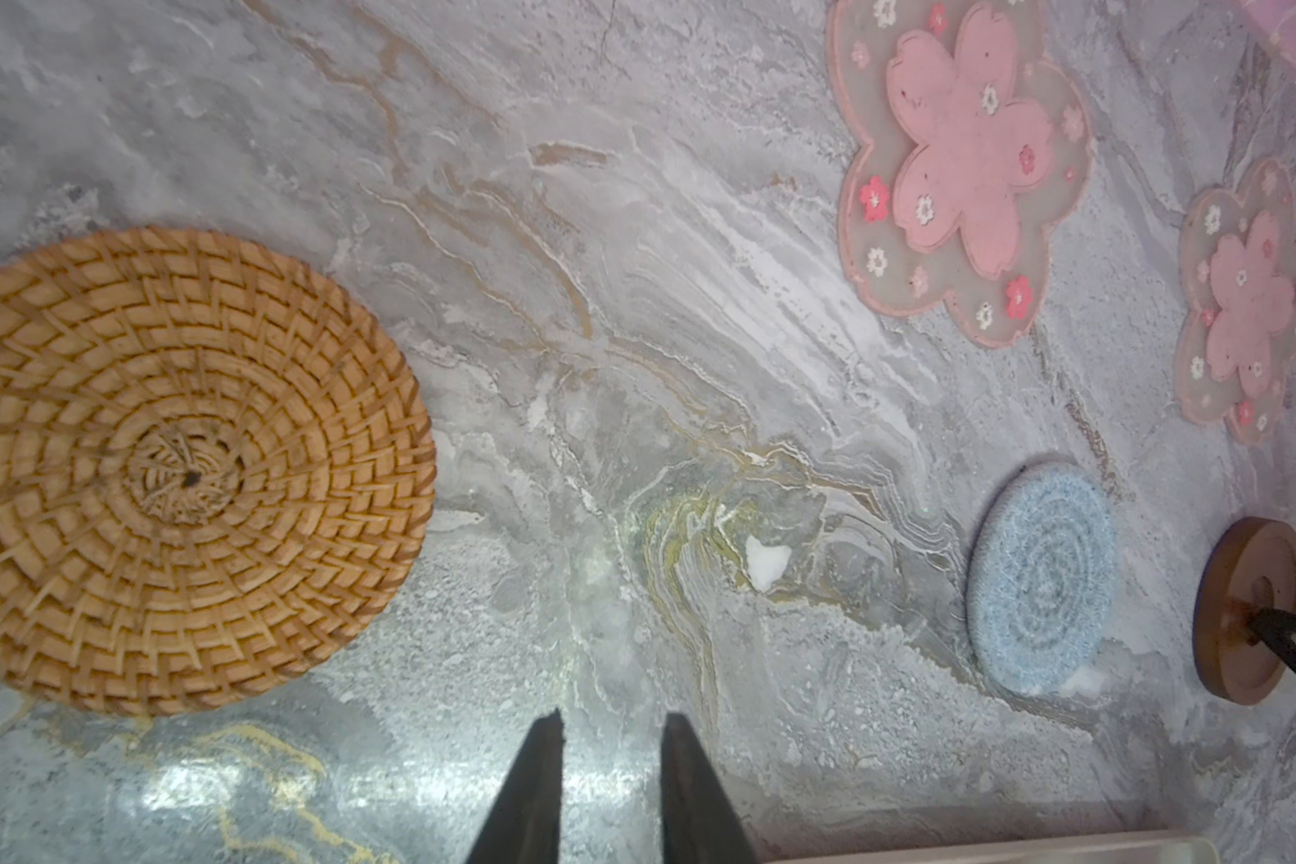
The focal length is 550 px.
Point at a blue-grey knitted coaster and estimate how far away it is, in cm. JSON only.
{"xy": [1041, 579], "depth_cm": 25.8}
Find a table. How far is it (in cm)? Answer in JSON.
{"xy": [599, 201], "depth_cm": 17.0}
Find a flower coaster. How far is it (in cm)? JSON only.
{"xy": [959, 141], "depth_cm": 22.4}
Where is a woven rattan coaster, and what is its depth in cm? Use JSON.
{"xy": [155, 469], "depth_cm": 12.9}
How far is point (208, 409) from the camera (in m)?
0.13
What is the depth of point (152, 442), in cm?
12.8
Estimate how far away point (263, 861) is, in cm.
14.8
